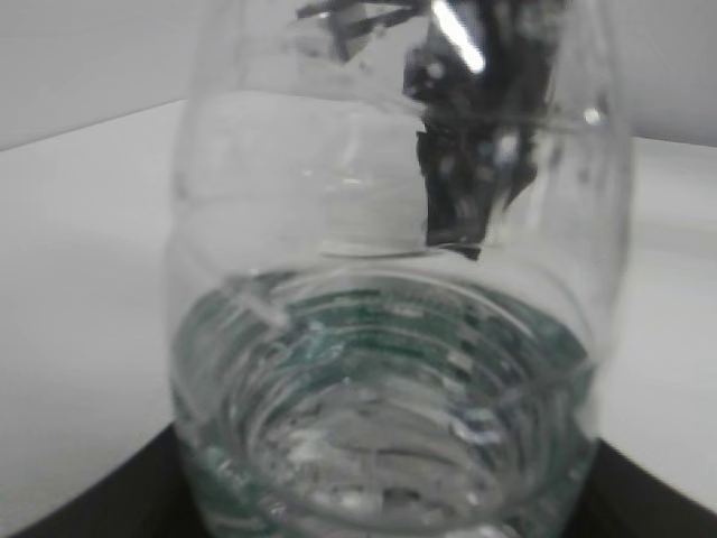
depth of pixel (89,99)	482 mm
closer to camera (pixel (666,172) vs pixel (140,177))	pixel (140,177)
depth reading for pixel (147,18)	523 mm
